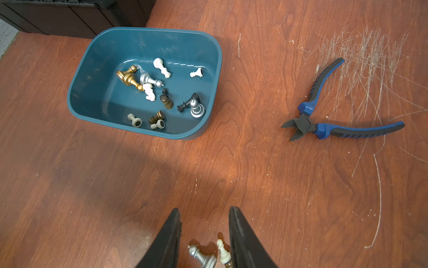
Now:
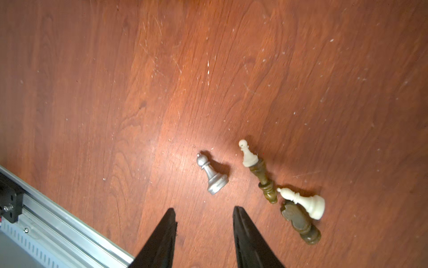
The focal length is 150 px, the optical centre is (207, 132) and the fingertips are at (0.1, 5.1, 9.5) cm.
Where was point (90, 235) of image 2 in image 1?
out of view
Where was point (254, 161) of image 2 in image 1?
[228, 258]
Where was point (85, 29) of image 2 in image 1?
[109, 144]
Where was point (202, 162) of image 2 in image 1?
[193, 252]
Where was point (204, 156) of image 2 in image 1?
[193, 245]
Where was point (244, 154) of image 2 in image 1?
[221, 252]
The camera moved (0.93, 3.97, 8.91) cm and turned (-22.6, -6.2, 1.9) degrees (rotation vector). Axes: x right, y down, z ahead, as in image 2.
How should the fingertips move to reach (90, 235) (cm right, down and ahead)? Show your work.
Match in image 1: out of view, so can't triangulate
Depth ≈ 24.2 cm
Right of the camera ≈ -18.9 cm
Down from the camera ≈ 15.5 cm
From the fingertips = (right, down, depth) - fingertips = (-18.9, 15.5, 24.2) - (0.1, 5.1, 9.5) = (-19.0, 10.4, 14.7) cm
Between the fingers? no
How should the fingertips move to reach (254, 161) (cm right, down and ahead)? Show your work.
Match in image 1: (228, 258)
Lens distortion: small, but non-square pixels can throw off triangulation
Depth ≈ 14.3 cm
Right of the camera ≈ 4.5 cm
Down from the camera ≈ 2.6 cm
From the fingertips = (right, down, depth) - fingertips = (4.5, 2.6, 14.3) - (0.1, 5.1, 9.5) = (4.4, -2.5, 4.8) cm
Between the fingers? no
